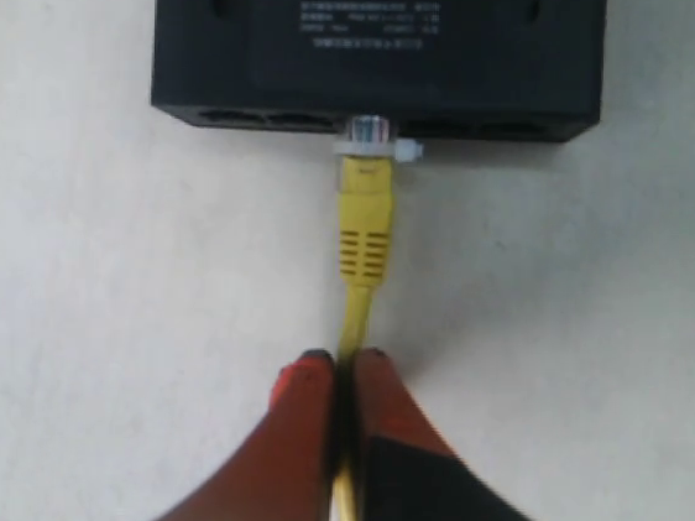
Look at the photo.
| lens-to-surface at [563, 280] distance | 0.130 metres |
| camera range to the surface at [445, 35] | 0.103 metres |
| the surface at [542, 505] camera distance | 0.131 metres |
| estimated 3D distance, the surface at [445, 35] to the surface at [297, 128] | 0.039 metres |
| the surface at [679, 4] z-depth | 0.125 metres |
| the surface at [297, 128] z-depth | 0.128 metres |
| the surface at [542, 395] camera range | 0.131 metres |
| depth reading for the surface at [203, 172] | 0.140 metres |
